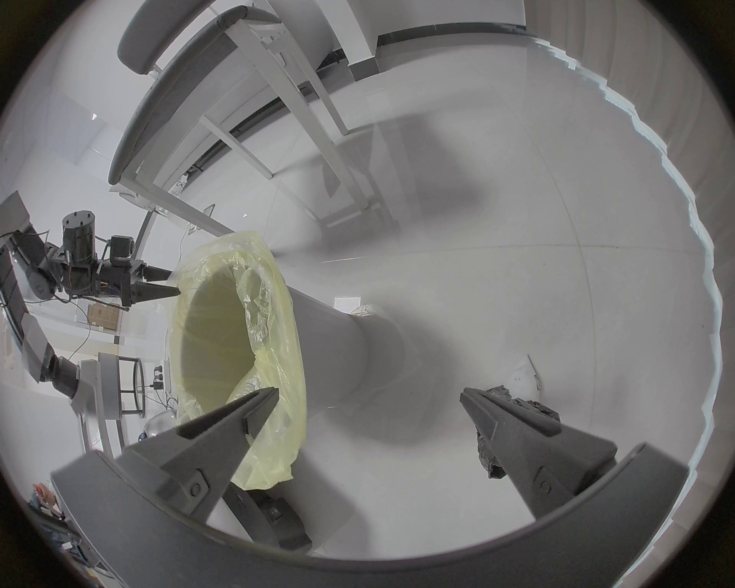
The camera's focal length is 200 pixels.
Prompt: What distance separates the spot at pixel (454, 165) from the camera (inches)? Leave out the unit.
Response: 15.3

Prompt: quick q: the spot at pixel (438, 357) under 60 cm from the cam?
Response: yes

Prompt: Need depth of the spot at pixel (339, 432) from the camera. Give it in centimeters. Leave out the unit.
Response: 34.1

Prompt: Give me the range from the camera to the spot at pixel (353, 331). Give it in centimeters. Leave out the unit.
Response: 34.1

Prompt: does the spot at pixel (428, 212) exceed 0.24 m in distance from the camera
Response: yes

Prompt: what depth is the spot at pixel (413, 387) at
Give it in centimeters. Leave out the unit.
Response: 31.7

